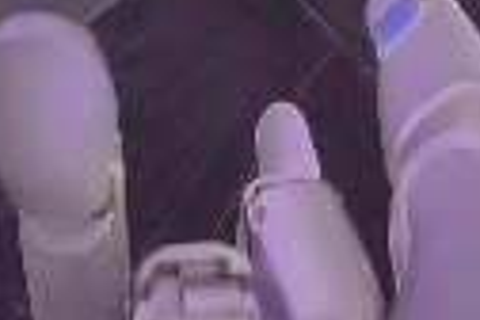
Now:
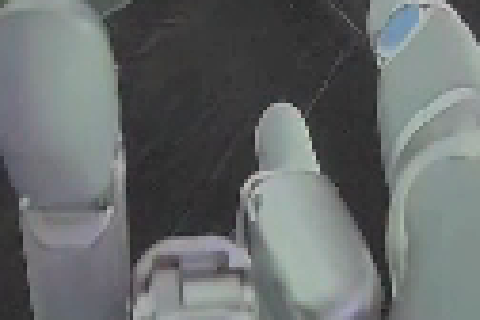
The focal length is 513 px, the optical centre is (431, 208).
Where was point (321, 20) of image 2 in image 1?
[298, 25]
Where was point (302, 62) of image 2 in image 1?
[279, 69]
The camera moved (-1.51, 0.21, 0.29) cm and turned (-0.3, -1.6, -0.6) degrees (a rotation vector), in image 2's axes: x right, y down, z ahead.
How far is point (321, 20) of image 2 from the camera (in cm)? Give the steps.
Match in image 1: (298, 25)
Lens distortion: too large to triangulate
Estimated depth: about 89.2 cm
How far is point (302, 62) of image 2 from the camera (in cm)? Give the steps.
Match in image 1: (279, 69)
Lens distortion: too large to triangulate
Estimated depth: about 84.9 cm
